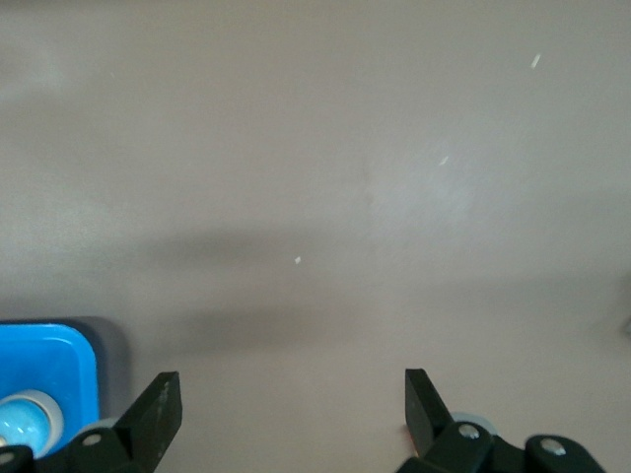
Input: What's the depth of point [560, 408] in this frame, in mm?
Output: It's roughly 372 mm from the lens.
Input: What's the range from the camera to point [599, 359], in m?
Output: Depth: 0.370 m.
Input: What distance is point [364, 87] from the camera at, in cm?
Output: 36.0 cm from the camera.
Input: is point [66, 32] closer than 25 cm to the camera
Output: No
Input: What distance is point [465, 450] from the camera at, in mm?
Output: 96 mm from the camera.
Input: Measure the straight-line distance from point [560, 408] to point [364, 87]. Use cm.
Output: 36.7 cm or so.
